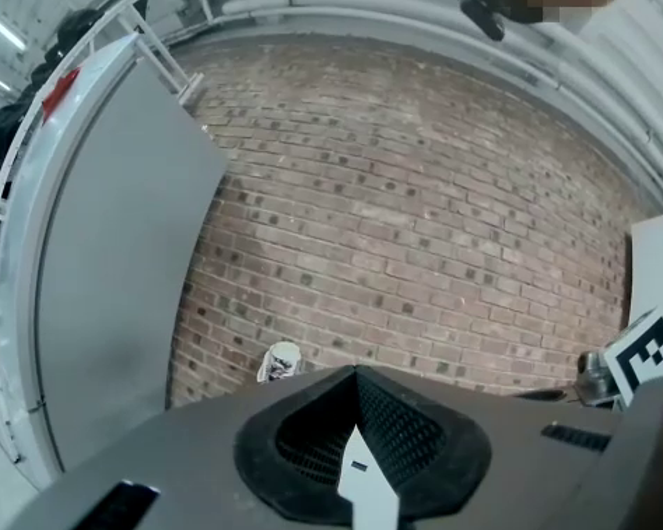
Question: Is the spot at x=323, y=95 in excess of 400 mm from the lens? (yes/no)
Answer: yes

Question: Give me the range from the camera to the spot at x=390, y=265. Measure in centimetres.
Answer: 68.2 cm

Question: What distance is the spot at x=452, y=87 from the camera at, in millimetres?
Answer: 745 mm

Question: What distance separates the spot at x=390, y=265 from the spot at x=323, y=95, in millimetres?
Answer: 800 mm

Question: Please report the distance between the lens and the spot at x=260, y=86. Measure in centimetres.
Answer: 84.4 cm

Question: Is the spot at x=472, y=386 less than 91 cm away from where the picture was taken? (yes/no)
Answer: yes

